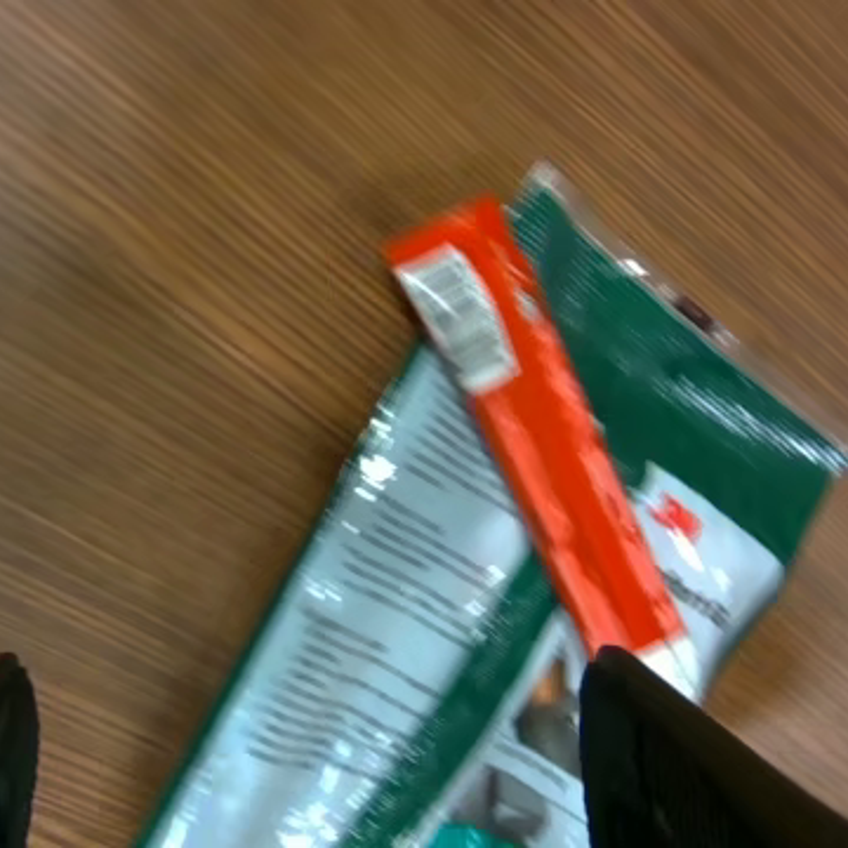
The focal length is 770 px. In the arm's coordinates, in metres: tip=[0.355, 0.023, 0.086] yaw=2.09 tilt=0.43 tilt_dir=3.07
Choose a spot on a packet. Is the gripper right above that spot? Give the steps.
Packet: at (396, 707)
Going straight down, the gripper lands at: (224, 520)
Error right in the picture ≈ 0.043 m
Error up in the picture ≈ -0.049 m
Picture right, in the arm's axes = (cos(yaw), sin(yaw)) = (cos(2.09), sin(2.09)) = (-0.496, 0.868)
Picture up, in the arm's axes = (-sin(yaw), cos(yaw)) = (-0.868, -0.496)
Move = error right * picture right + error up * picture up = 0.043 * (-0.496, 0.868) + (-0.049) * (-0.868, -0.496) = (0.021, 0.062) m
New position = tip + move = (0.355, 0.023) + (0.021, 0.062) = (0.376, 0.085) m
Distance to move = sqrt(0.021^2 + 0.062^2) = 0.065 m
Lined up (within 0.02 m)? 0.065 >= 0.02, so no
